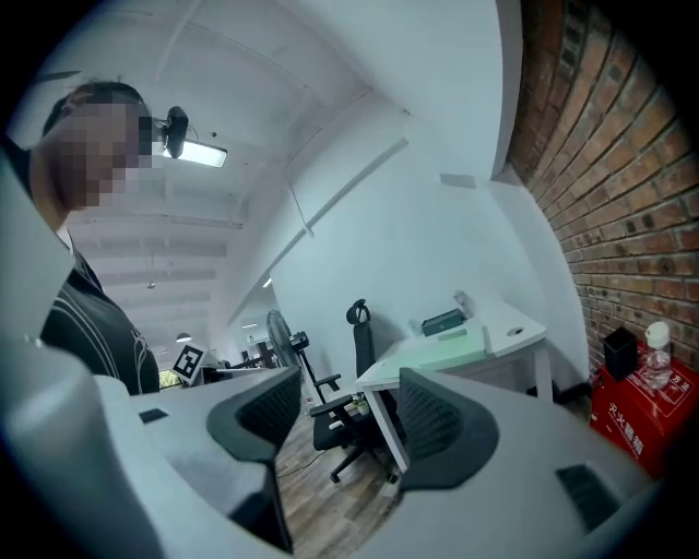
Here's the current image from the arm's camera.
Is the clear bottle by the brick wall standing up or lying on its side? The bottle is standing upright.
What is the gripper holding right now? Nothing, it's empty
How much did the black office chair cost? I can't tell the chair's price from a photo.
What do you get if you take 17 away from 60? Taking 17 away from 60 leaves 43.
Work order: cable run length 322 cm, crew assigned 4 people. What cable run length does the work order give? 322 cm
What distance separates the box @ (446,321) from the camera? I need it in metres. about 0.88 m
